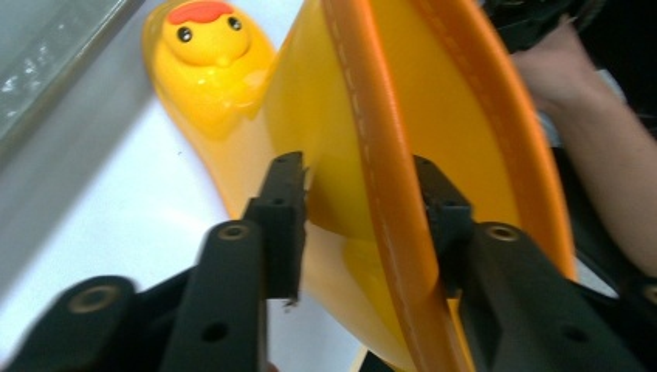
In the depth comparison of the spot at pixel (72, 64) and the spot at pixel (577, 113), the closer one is the spot at pixel (72, 64).
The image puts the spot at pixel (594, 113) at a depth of 28.8 cm.
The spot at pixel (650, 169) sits 31.3 cm from the camera.
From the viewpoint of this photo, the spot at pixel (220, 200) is 23.4 cm away.
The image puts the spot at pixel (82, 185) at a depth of 20.5 cm.
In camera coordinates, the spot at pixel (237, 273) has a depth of 6.2 cm.
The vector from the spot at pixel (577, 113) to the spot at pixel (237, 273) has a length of 33.8 cm.
